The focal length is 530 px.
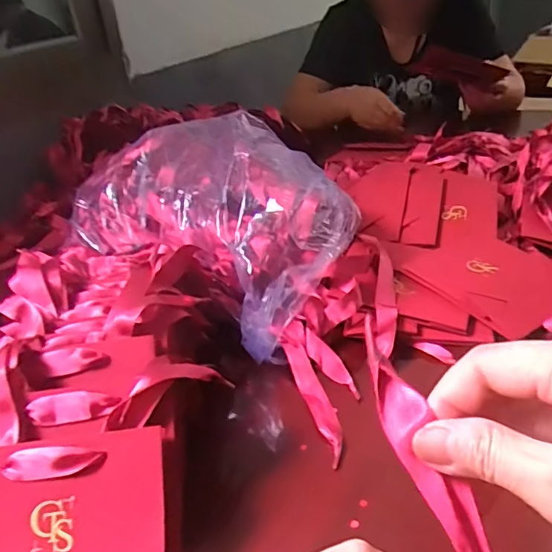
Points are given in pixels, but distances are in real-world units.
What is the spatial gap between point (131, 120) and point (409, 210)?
1.721 feet

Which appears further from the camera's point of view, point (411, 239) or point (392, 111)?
point (392, 111)

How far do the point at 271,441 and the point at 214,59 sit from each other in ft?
3.431

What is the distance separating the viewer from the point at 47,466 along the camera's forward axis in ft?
1.104

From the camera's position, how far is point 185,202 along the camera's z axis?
52.8 centimetres

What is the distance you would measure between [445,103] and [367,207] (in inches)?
27.78

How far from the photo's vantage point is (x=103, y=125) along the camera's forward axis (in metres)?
0.894

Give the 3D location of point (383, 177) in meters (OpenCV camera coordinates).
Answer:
(0.157, -0.144, 0.771)

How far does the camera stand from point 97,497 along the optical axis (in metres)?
0.330

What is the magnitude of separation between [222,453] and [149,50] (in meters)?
0.930

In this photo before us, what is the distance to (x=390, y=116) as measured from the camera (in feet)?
3.418

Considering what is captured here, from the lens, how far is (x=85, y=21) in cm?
97.3

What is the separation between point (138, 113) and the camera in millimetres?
950

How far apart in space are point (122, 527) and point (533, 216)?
1.894 ft

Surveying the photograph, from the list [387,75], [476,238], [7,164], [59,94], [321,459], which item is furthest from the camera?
[387,75]

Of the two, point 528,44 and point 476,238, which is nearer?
point 476,238

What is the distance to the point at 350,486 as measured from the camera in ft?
1.265

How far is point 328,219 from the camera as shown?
1.684ft

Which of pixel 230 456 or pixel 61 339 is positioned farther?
pixel 230 456

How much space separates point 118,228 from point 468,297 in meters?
0.397

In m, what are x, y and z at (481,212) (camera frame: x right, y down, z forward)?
(0.265, -0.082, 0.679)

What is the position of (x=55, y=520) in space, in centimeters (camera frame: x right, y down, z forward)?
(-13.7, 15.2, 32.8)

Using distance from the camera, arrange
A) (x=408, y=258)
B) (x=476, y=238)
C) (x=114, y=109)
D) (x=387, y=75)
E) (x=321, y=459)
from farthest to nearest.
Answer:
(x=387, y=75)
(x=114, y=109)
(x=476, y=238)
(x=408, y=258)
(x=321, y=459)
